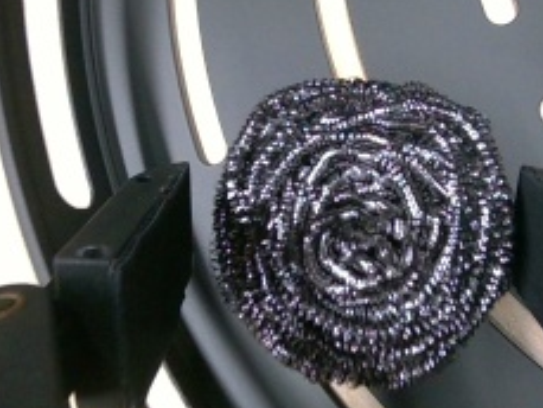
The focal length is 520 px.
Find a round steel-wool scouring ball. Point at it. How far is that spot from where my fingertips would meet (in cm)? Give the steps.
Where the fingertips would meet: at (341, 188), depth ≈ 11.2 cm
Round steel-wool scouring ball: at (361, 205), depth ≈ 7.5 cm
Forward = object depth - fingertip depth = 7.5 - 11.2 = -3.7 cm
Right of the fingertips ≈ 0.0 cm
Down from the fingertips ≈ 0.0 cm
Total distance = sqrt(forward^2 + right^2 + down^2) = sqrt((-3.7)^2 + 0.0^2 + 0.0^2) = 3.7 cm
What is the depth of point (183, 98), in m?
0.140
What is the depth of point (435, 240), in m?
0.083
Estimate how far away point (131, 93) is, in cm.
14.2
